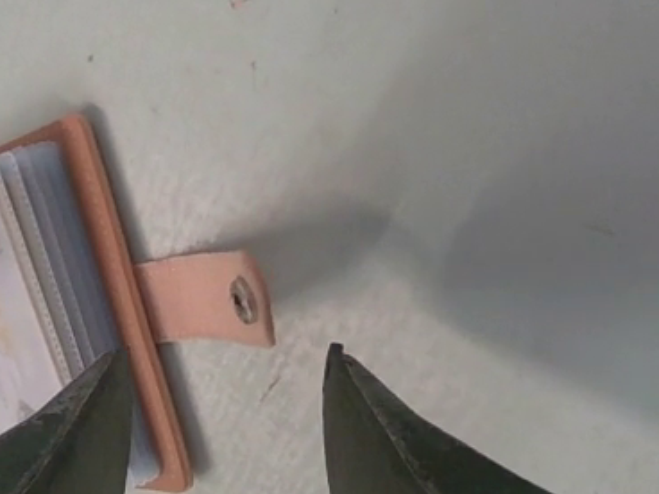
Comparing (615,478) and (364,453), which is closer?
(364,453)

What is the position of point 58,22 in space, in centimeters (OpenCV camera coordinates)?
(-6.9, -5.7, 19.2)

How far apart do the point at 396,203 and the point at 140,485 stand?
113mm

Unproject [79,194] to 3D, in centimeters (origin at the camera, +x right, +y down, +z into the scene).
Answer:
(-6.6, -1.4, 19.8)

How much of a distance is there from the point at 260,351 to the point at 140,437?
46 millimetres

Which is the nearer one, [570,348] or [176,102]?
[570,348]

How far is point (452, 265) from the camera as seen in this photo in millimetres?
159

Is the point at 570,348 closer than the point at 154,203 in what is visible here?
Yes

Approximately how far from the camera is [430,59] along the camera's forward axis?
0.496 feet

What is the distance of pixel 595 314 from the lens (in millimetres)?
148

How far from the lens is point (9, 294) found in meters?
0.199

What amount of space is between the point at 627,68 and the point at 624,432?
0.217 ft

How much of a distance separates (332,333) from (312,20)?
68 mm

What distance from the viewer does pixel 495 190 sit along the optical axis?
0.497 ft

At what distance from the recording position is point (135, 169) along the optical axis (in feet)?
0.628

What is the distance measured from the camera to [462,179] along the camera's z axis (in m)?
0.153

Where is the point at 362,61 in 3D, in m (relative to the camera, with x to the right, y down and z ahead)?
(0.006, -0.037, 0.157)

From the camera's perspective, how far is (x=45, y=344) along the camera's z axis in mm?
196

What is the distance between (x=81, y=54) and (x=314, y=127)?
69mm

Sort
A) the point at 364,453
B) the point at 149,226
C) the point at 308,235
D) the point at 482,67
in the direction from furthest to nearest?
1. the point at 149,226
2. the point at 308,235
3. the point at 482,67
4. the point at 364,453

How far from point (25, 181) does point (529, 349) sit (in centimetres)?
12.7

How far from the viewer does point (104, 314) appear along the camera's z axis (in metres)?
0.200

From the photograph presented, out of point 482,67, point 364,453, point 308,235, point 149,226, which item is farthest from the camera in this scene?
point 149,226
